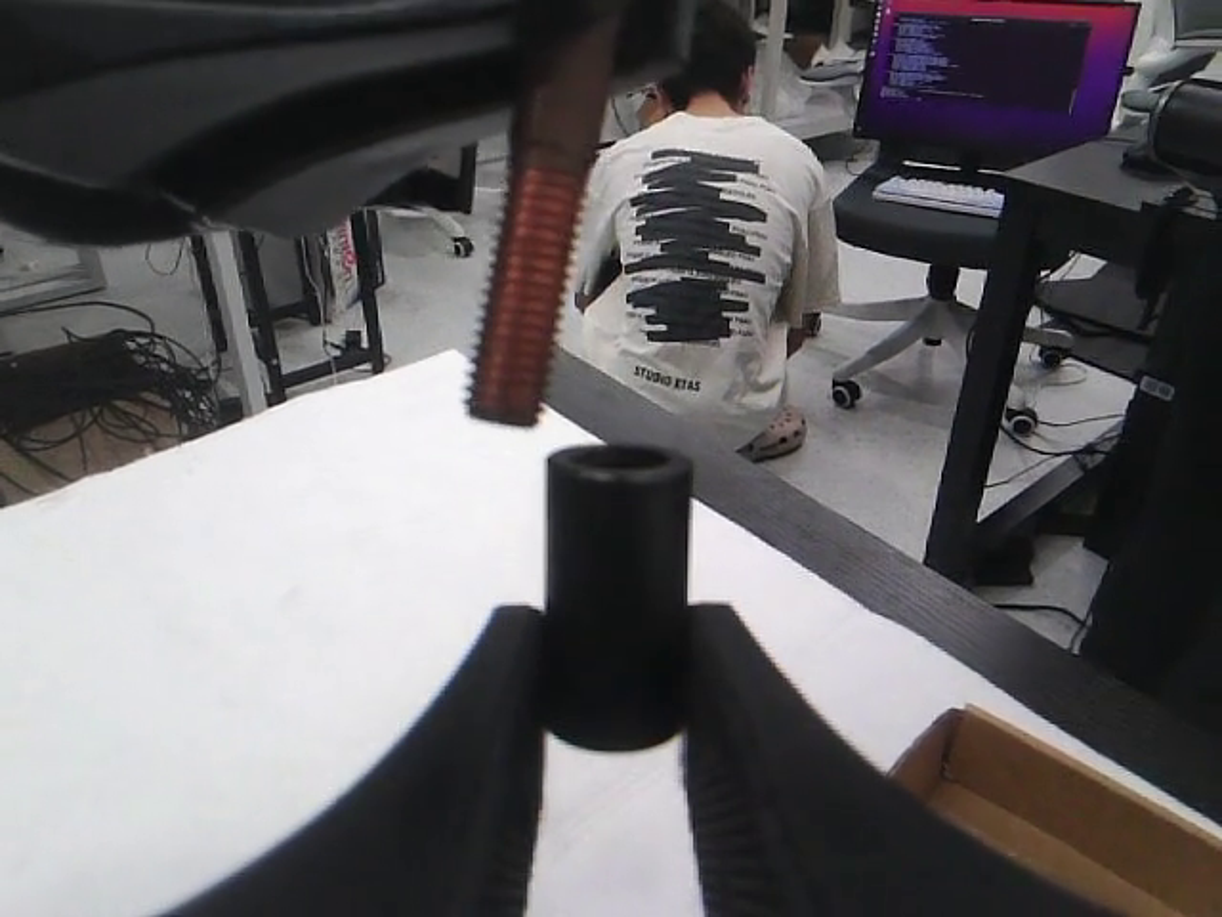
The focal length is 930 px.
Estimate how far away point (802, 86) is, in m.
3.391
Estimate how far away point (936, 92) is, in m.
2.109
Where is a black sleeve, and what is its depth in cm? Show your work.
Location: (615, 575)
Endpoints: (608, 752), (620, 444)
Span in pixels = sqrt((620 - 608)^2 + (752 - 444)^2) = 308 px
Physical span ≈ 3.6 cm
Distance from the camera = focal length * physical span / span in pixels = 930 * 3.6 / 308 = 10.9 cm
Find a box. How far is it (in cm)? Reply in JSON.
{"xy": [993, 791], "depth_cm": 41.4}
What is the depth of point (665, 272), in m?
1.561
